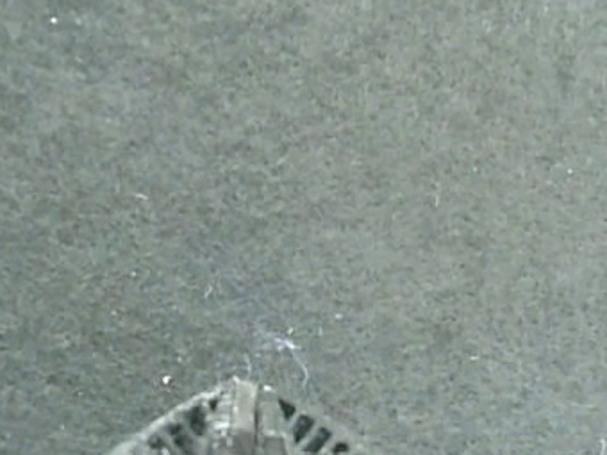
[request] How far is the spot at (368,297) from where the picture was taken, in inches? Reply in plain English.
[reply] The depth of the spot at (368,297) is 6.0 in.
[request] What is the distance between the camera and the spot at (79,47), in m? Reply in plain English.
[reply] In camera coordinates, the spot at (79,47) has a depth of 0.159 m.
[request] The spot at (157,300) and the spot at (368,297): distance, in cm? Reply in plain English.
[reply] Between the spot at (157,300) and the spot at (368,297), the distance is 4.0 cm.
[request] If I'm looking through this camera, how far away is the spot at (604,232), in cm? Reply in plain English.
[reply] From where the picture was taken, the spot at (604,232) is about 16.1 cm away.
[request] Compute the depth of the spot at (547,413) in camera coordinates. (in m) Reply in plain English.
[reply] In camera coordinates, the spot at (547,413) has a depth of 0.152 m.
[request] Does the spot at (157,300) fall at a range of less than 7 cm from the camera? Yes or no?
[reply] No
